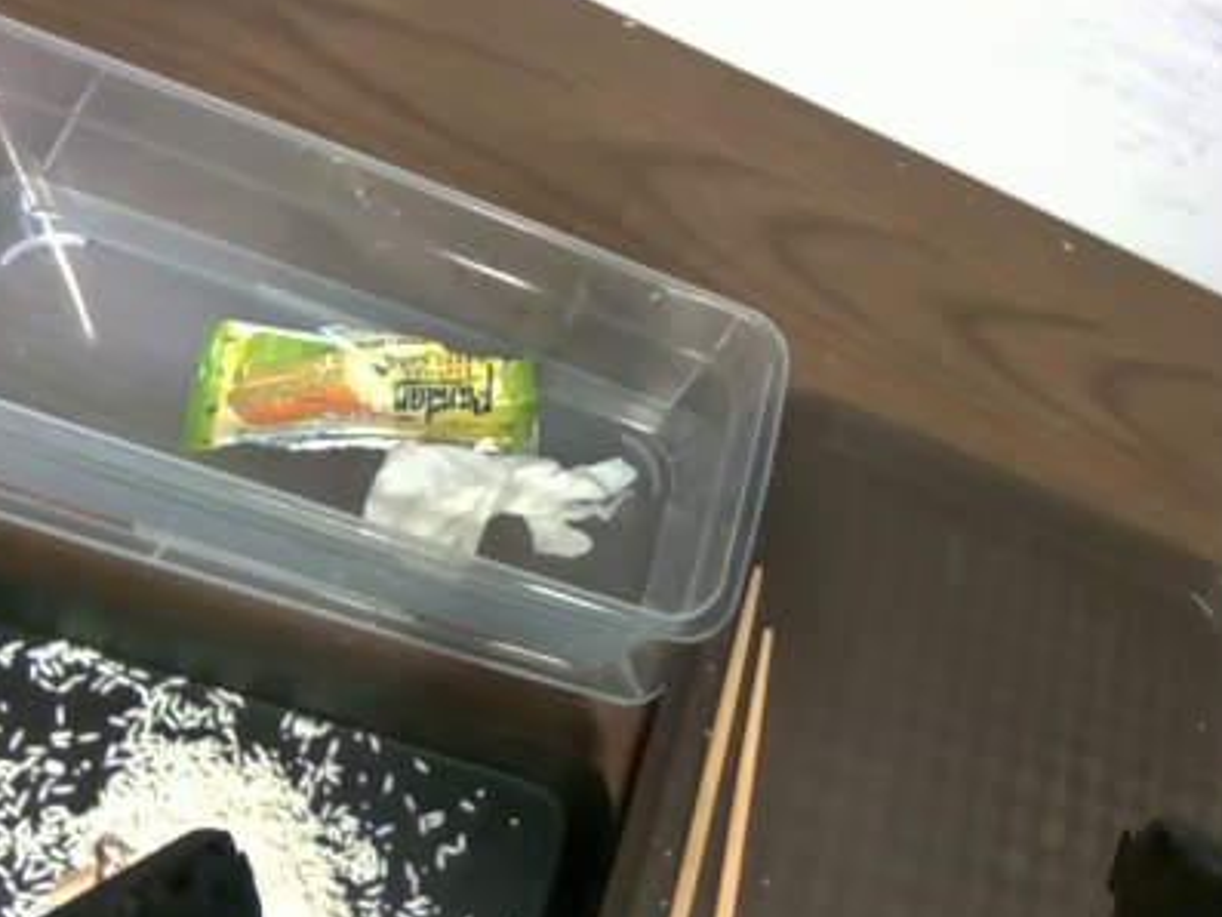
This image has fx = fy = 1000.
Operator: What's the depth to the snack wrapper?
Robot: About 410 millimetres
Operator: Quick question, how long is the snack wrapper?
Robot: About 131 millimetres
